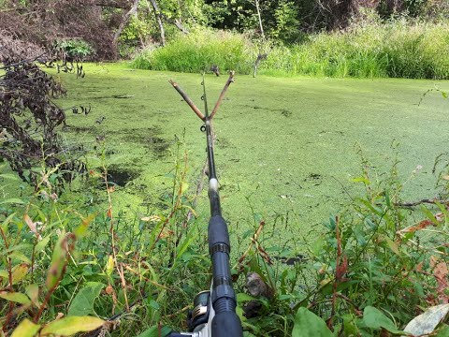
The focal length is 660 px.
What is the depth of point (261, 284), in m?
1.579
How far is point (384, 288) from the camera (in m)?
1.561
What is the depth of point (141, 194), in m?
2.246
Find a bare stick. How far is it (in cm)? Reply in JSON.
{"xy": [223, 94], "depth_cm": 177.3}
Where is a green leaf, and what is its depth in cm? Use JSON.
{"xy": [57, 262], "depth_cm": 109.0}
